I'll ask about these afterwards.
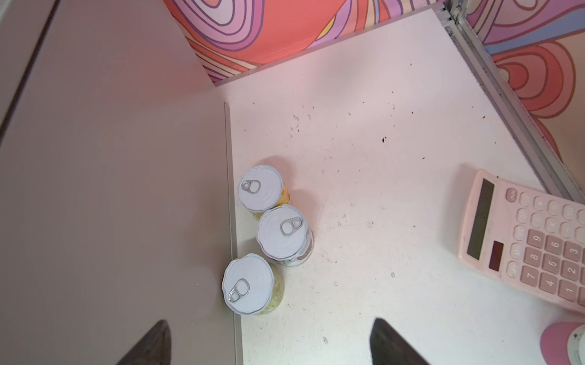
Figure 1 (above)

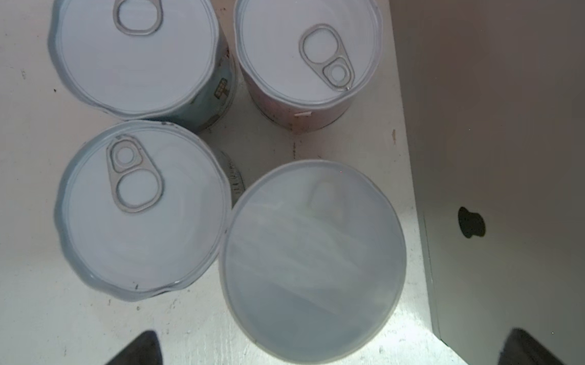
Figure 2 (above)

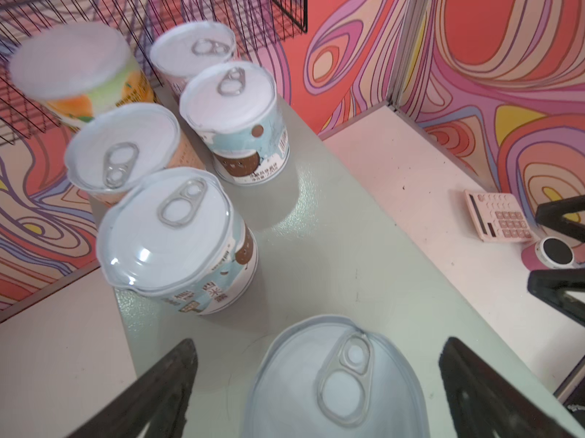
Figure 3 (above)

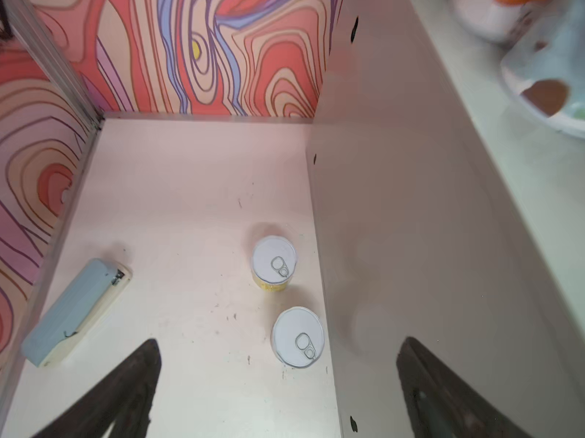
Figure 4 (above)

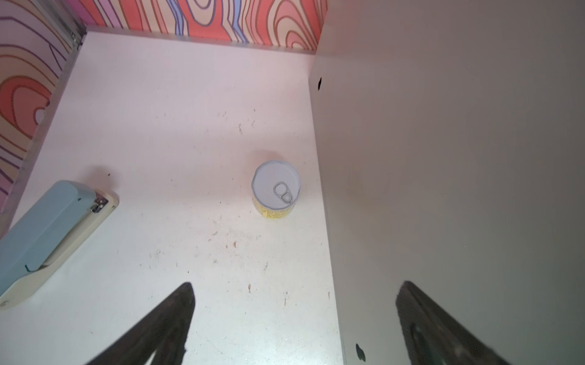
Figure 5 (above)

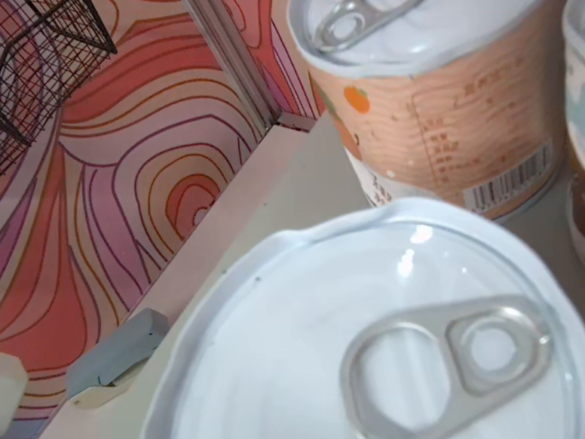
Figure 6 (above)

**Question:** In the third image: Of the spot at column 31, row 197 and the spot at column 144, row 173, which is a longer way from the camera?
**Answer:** spot at column 31, row 197

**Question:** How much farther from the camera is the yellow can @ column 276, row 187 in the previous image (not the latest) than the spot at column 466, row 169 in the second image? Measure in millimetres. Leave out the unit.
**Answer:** 142

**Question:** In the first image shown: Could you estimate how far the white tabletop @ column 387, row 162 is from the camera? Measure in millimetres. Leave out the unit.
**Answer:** 428

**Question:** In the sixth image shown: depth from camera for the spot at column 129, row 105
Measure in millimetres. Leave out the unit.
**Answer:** 748

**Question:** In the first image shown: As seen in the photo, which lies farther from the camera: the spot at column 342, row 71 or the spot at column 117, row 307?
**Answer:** spot at column 342, row 71

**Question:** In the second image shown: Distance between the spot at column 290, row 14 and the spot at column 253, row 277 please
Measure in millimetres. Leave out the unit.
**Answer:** 116

